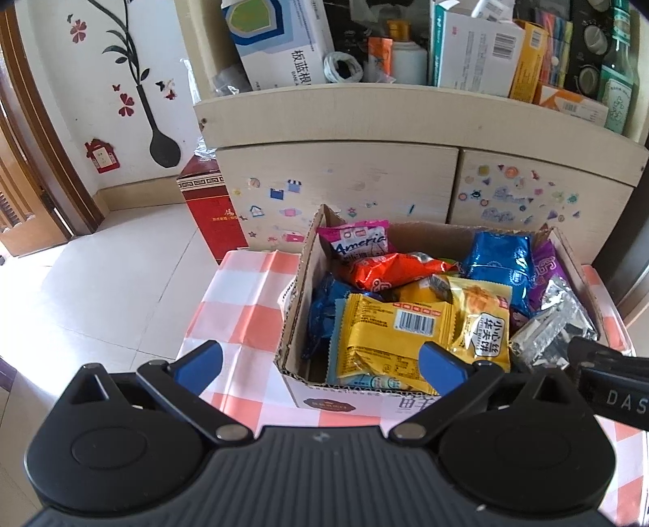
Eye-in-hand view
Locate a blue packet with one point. column 499, row 260
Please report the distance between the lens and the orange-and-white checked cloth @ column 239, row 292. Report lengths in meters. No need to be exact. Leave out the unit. 0.36
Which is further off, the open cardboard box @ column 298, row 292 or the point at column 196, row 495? open cardboard box @ column 298, row 292
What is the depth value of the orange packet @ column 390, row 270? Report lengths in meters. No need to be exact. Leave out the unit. 0.27
